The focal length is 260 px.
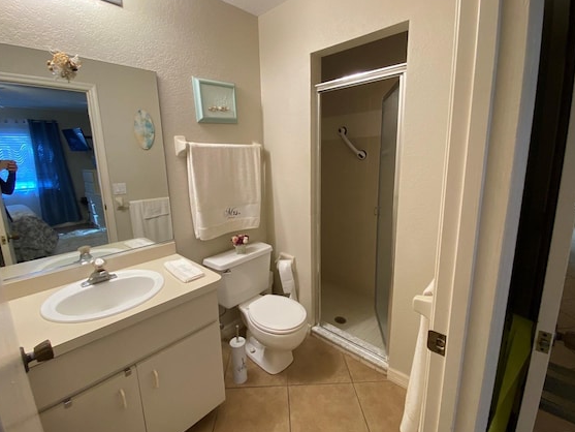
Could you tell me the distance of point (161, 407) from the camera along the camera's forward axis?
1.17 m

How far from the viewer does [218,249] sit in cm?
190

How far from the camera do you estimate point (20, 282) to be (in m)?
1.12

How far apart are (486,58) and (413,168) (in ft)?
3.09

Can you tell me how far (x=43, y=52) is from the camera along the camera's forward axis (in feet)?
3.56

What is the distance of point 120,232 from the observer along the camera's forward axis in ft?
4.59

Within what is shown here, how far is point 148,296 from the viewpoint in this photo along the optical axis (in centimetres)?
111

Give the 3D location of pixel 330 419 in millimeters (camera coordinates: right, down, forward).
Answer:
(230, 1082, 1441)

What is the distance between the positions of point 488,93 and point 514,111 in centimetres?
5

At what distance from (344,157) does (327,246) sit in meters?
0.94

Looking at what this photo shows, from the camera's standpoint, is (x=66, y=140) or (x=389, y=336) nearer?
(x=66, y=140)

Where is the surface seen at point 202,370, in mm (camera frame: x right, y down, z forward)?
(-416, 751, 1294)

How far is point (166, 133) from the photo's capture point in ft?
4.96

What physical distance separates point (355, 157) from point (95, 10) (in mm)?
2007

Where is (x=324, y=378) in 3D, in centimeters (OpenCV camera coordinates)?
(23, 102, 169)

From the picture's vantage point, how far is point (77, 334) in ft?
2.91

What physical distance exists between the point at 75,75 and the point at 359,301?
2.58 m

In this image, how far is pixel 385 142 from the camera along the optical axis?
1878 millimetres

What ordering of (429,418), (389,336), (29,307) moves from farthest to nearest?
(389,336) → (29,307) → (429,418)

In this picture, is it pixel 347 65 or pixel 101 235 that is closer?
pixel 101 235

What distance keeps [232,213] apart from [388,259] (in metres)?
1.14

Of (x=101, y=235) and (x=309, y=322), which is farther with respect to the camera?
(x=309, y=322)

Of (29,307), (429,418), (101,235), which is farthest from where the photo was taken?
(101,235)
